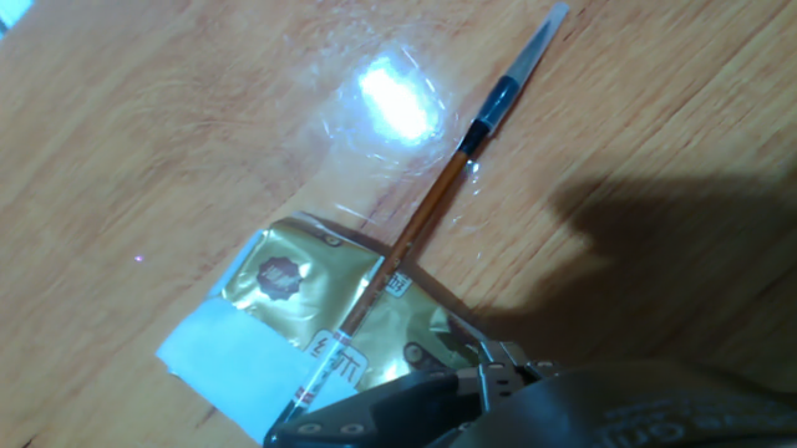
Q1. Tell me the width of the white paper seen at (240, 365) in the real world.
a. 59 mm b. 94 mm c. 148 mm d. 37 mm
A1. a

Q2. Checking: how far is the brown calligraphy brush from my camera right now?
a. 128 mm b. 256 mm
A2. b

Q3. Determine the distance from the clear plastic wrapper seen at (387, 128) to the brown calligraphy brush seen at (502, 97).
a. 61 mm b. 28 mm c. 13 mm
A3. a

